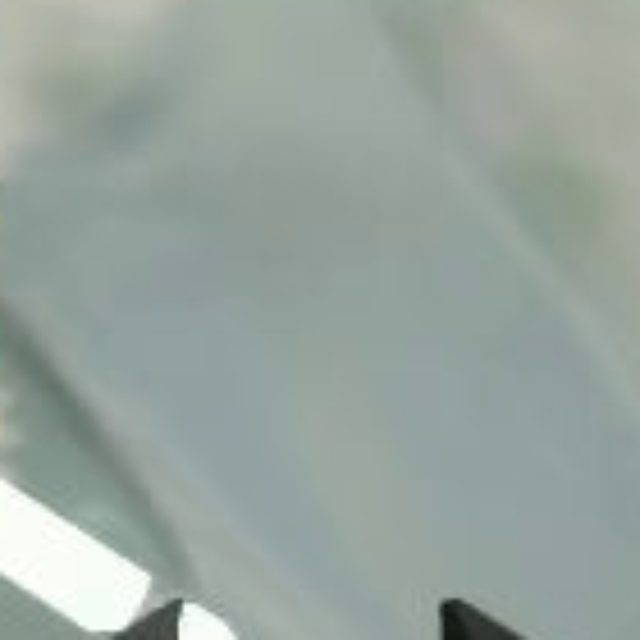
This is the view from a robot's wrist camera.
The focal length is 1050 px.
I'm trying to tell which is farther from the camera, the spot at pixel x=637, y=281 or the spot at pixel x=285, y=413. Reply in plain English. Of the spot at pixel x=637, y=281 and the spot at pixel x=285, y=413, the one sitting further away is the spot at pixel x=285, y=413.
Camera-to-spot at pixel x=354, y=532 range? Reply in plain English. The depth of the spot at pixel x=354, y=532 is 37.6 cm.
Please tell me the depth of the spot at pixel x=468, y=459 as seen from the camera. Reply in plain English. The distance between the lens and the spot at pixel x=468, y=459 is 35.0 cm.
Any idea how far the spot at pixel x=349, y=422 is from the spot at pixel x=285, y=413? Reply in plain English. A straight line from the spot at pixel x=349, y=422 to the spot at pixel x=285, y=413 would be 2.7 cm long.
